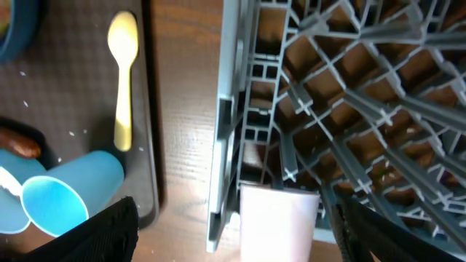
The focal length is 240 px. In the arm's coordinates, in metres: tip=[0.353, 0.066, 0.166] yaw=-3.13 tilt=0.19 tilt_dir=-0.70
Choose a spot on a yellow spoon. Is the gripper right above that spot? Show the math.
Yellow spoon: pixel (124, 44)
Going straight down, the gripper lands at: (254, 115)
Offset right in the picture ~ -0.140 m
Offset up in the picture ~ 0.074 m
Picture right, in the arm's axes = (cos(yaw), sin(yaw)) = (cos(-3.13), sin(-3.13)) = (-1.000, -0.012)
Picture up, in the arm's axes = (-sin(yaw), cos(yaw)) = (0.012, -1.000)
Move = offset right * picture right + offset up * picture up = -0.140 * (-1.000, -0.012) + 0.074 * (0.012, -1.000) = (0.141, -0.072) m
New position = tip + move = (0.353, 0.066) + (0.141, -0.072) = (0.494, -0.006) m
Length of the move = sqrt(0.141**2 + (-0.072)**2) = 0.158 m
Lined up (within 0.02 m)? 0.158 >= 0.02, so no
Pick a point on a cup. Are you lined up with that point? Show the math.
Cup: pixel (49, 202)
Going straight down, the gripper lands at: (254, 115)
Offset right in the picture ~ -0.223 m
Offset up in the picture ~ -0.095 m
Picture right, in the arm's axes = (cos(yaw), sin(yaw)) = (cos(-3.13), sin(-3.13)) = (-1.000, -0.012)
Picture up, in the arm's axes = (-sin(yaw), cos(yaw)) = (0.012, -1.000)
Move = offset right * picture right + offset up * picture up = -0.223 * (-1.000, -0.012) + (-0.095) * (0.012, -1.000) = (0.222, 0.098) m
New position = tip + move = (0.353, 0.066) + (0.222, 0.098) = (0.575, 0.164) m
Length of the move = sqrt(0.222**2 + 0.098**2) = 0.243 m
Lined up (within 0.02 m)? 0.243 >= 0.02, so no
